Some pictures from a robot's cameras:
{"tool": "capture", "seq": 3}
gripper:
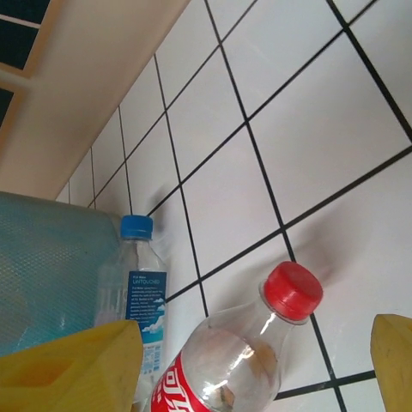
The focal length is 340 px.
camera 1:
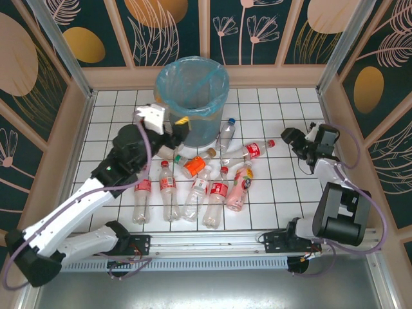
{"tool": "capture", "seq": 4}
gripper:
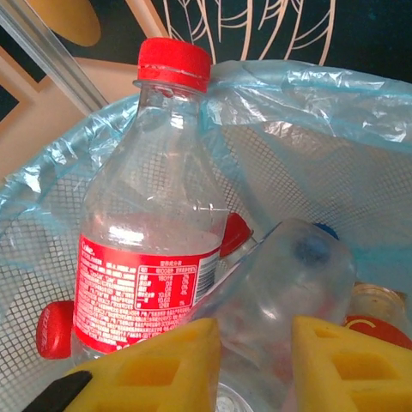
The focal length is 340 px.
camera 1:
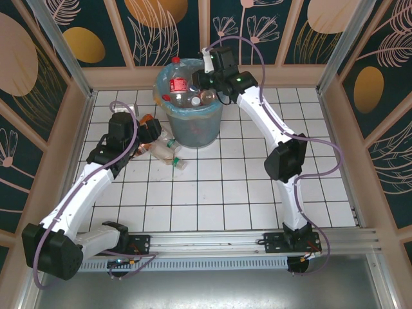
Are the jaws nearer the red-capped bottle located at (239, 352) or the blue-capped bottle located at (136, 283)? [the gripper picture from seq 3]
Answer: My pick is the red-capped bottle.
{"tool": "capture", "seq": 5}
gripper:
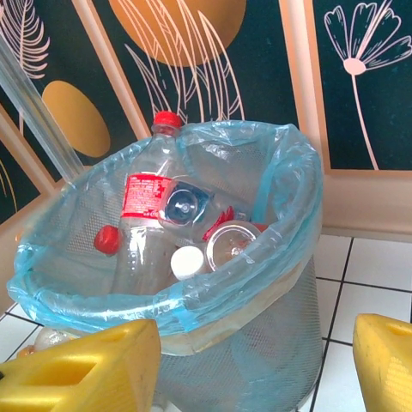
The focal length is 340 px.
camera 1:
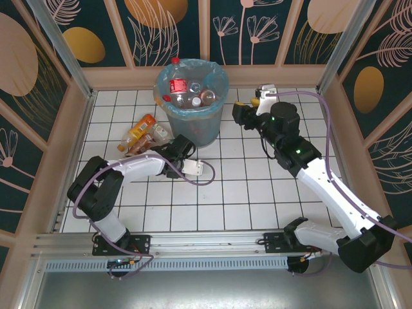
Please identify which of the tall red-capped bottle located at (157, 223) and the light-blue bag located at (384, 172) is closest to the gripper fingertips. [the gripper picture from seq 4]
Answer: That's the tall red-capped bottle.
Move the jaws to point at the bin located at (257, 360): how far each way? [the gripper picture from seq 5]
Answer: I'd say 0.2 inches to the right and 6.7 inches down.
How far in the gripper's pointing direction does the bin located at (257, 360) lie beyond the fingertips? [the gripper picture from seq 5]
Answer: 5.2 inches in the pointing direction.
